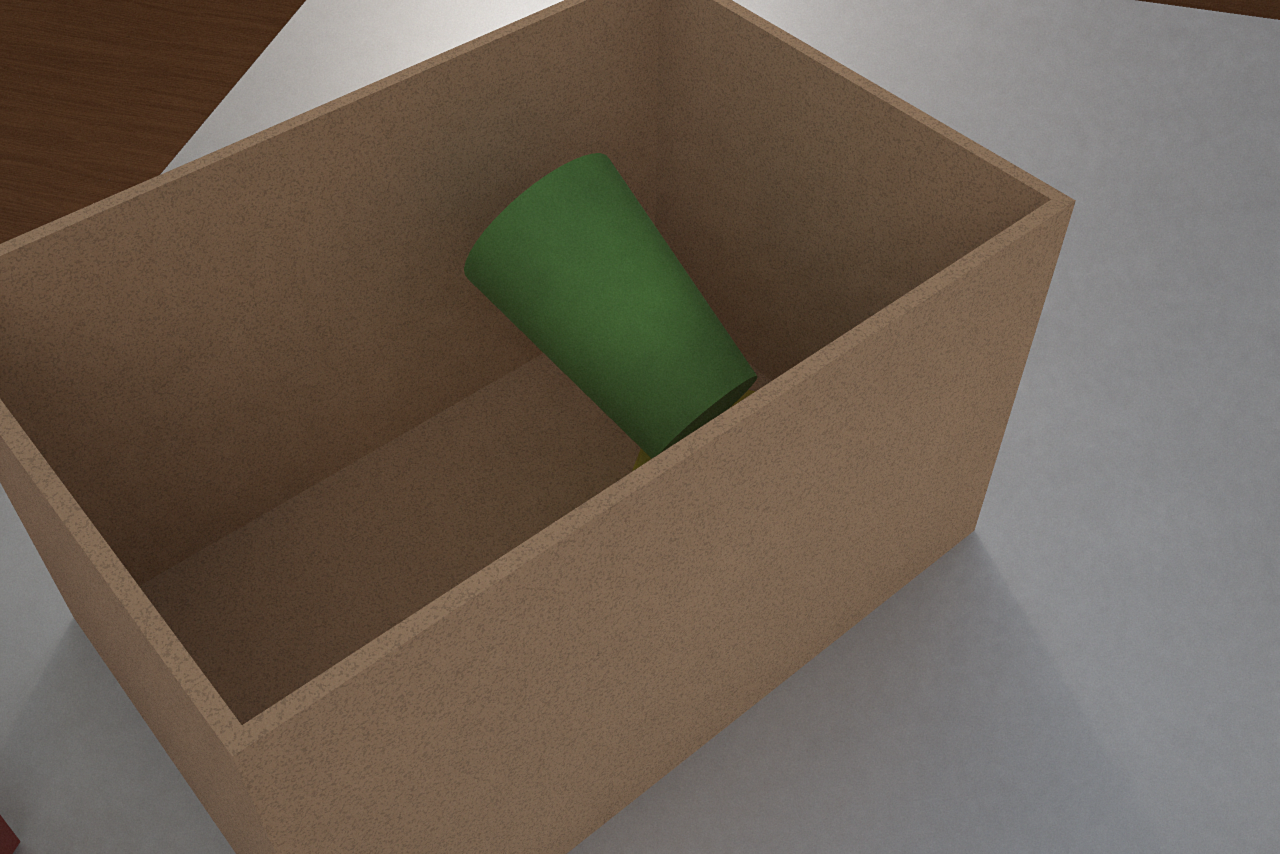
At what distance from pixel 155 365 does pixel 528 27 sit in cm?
18.2

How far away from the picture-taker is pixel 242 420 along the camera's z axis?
1.679 ft

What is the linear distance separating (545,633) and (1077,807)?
225mm

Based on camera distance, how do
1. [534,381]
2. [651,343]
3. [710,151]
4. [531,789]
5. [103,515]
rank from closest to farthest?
[531,789] < [651,343] < [103,515] < [710,151] < [534,381]

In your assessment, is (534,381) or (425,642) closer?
(425,642)

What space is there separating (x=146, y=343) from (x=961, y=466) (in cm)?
29.4

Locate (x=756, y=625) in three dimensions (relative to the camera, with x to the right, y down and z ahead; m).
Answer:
(0.039, 0.067, 0.451)

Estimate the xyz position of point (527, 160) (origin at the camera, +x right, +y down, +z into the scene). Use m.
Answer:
(-0.045, -0.106, 0.534)

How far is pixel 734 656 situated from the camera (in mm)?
454

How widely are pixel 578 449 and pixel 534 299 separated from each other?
0.119 m

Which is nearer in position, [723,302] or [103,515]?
[103,515]

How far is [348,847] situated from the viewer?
351mm

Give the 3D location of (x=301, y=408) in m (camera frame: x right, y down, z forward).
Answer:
(-0.134, -0.007, 0.529)

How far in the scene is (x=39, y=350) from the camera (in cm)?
43.3

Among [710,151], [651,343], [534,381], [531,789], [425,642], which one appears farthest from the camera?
[534,381]

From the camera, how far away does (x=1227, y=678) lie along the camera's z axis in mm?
503

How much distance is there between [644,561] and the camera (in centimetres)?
36.9

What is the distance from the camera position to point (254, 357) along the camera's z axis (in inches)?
19.57

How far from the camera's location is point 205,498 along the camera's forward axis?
1.715ft

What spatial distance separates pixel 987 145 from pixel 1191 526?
10.46 inches

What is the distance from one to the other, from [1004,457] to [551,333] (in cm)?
22.0

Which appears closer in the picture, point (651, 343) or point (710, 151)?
point (651, 343)

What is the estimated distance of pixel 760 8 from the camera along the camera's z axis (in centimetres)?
82.3
